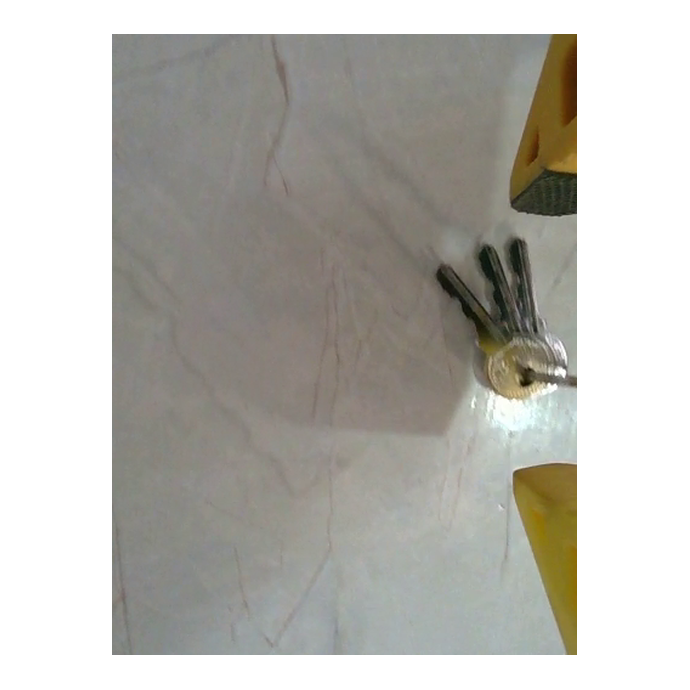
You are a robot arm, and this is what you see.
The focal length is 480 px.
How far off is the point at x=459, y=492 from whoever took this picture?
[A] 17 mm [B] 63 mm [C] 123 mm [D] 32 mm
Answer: [C] 123 mm
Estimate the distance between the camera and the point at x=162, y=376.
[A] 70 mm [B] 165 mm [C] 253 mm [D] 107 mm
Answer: [D] 107 mm
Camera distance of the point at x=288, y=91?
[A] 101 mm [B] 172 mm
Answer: [A] 101 mm
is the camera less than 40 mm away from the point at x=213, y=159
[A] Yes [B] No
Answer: [B] No
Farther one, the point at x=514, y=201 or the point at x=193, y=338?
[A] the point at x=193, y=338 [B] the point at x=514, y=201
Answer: [A] the point at x=193, y=338
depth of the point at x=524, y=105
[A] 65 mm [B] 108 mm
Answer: [B] 108 mm
